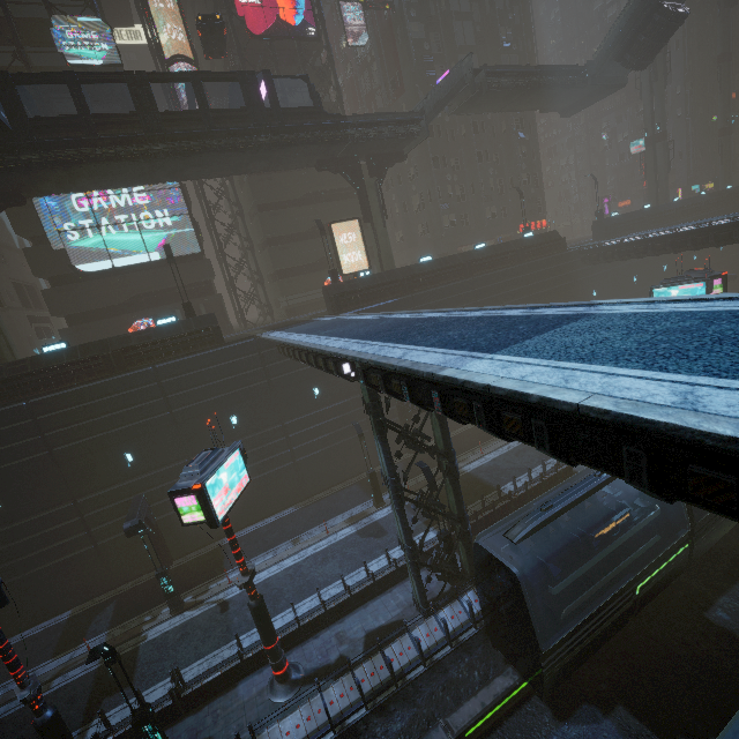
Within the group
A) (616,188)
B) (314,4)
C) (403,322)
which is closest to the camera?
(403,322)

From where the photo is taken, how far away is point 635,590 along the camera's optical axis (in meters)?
12.9

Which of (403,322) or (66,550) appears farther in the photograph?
(66,550)

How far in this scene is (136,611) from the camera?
19625mm

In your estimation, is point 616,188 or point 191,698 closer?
point 191,698

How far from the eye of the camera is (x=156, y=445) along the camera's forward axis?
72.3 ft

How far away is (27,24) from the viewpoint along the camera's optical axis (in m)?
25.9

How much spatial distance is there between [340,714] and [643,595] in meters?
11.4

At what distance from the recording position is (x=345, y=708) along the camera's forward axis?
12469 millimetres

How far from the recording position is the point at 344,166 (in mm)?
28391

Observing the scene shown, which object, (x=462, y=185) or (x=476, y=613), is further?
(x=462, y=185)

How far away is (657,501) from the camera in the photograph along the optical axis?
14.6 meters

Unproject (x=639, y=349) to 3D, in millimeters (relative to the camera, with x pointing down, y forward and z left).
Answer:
(-261, 4766, -3477)

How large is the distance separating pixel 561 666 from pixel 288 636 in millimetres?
10255

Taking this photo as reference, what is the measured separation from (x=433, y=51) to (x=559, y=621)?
49.7 metres

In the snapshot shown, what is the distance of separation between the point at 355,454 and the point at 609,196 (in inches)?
2378

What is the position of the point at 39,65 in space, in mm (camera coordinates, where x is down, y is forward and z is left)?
(-21963, 26672, 23796)

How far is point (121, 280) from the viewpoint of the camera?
29078 millimetres

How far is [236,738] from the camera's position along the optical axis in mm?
11539

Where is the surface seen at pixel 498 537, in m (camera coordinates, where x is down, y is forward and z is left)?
(8.45, 18.59, -6.48)

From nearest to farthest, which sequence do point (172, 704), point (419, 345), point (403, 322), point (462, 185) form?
point (419, 345) < point (403, 322) < point (172, 704) < point (462, 185)

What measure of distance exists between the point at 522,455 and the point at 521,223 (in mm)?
33410

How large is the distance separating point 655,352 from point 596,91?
45934 mm
